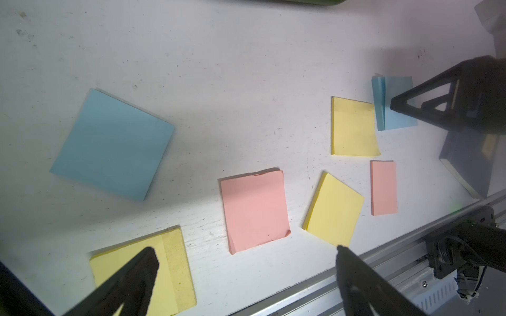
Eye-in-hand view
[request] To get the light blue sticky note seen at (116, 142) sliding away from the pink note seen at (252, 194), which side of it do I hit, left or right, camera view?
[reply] right
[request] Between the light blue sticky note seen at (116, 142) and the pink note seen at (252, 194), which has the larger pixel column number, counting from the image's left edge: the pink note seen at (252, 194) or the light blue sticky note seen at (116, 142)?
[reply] the pink note
